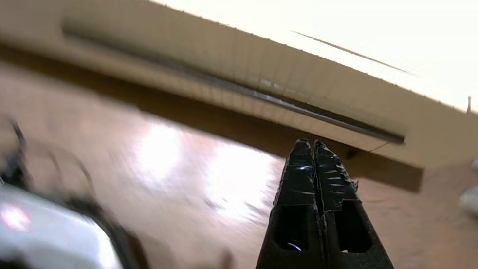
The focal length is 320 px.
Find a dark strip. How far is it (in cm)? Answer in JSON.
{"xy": [74, 31], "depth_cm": 49.6}
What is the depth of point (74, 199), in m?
0.720
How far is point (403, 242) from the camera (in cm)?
83.8
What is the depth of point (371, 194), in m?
0.838
